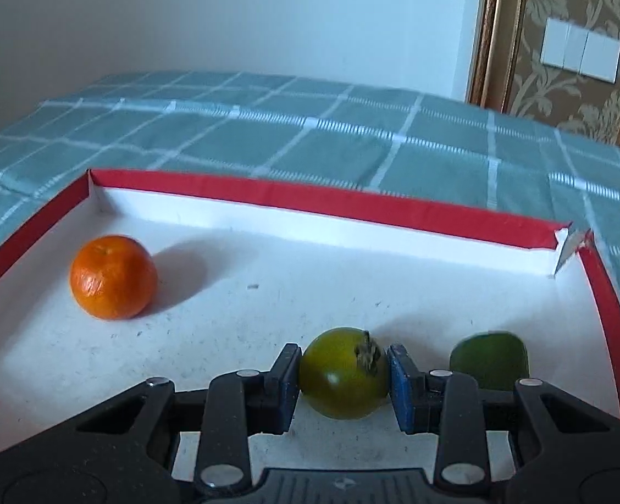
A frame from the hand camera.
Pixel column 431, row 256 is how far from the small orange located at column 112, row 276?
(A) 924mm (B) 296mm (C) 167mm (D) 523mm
C
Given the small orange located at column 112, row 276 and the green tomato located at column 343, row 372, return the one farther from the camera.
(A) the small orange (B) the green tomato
A
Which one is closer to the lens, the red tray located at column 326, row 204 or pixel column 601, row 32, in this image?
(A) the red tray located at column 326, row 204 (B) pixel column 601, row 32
A
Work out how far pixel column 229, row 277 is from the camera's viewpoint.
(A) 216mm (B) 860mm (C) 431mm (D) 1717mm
A
